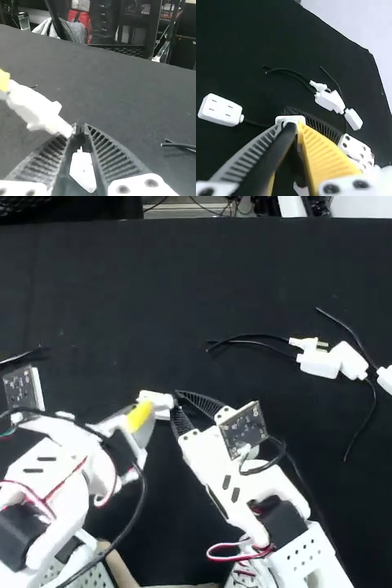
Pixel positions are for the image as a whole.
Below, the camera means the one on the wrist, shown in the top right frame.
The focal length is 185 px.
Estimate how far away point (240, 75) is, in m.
0.31
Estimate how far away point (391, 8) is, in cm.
70.1
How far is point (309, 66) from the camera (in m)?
0.44
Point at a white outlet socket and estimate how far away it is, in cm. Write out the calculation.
Location: (219, 110)
Edges: (201, 104), (242, 119)
Size in the image = √((242 - 201)² + (119 - 104)²) = 44 px
Actual size ≈ 5.7 cm
Depth = focal length · actual size / size in the image = 185 · 5.7 / 44 = 24.0 cm
